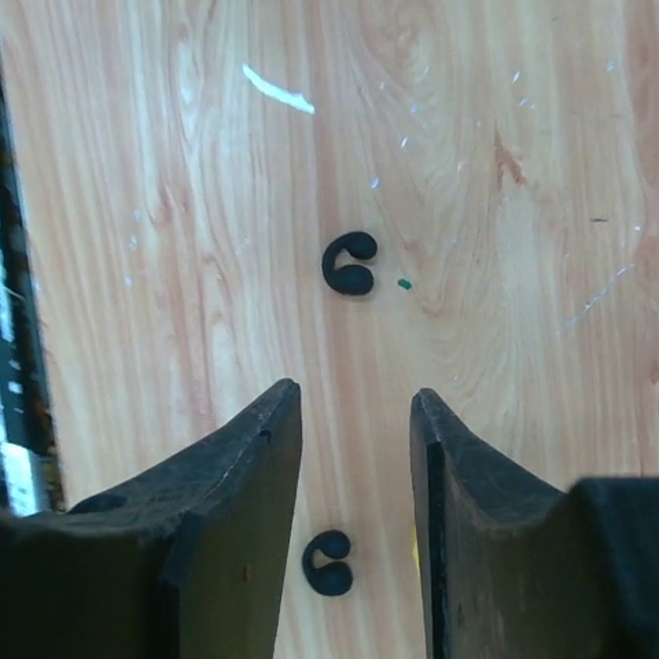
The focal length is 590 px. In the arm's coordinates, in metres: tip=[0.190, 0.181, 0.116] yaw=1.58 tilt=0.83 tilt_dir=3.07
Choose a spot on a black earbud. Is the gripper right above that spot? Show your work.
Black earbud: at (352, 280)
Going straight down, the gripper lands at: (345, 355)
Error right in the picture ≈ 0.003 m
Error up in the picture ≈ 0.031 m
Picture right, in the arm's axes = (cos(yaw), sin(yaw)) = (cos(1.58), sin(1.58)) = (-0.009, 1.000)
Picture up, in the arm's axes = (-sin(yaw), cos(yaw)) = (-1.000, -0.009)
Move = error right × picture right + error up × picture up = 0.003 × (-0.009, 1.000) + 0.031 × (-1.000, -0.009) = (-0.031, 0.003) m
Goal = tip + move = (0.190, 0.181) + (-0.031, 0.003) = (0.159, 0.184) m
Distance to move = √((-0.031)² + 0.003²) = 0.031 m
Lined up (within 0.02 m)? 0.031 ≥ 0.02, so no
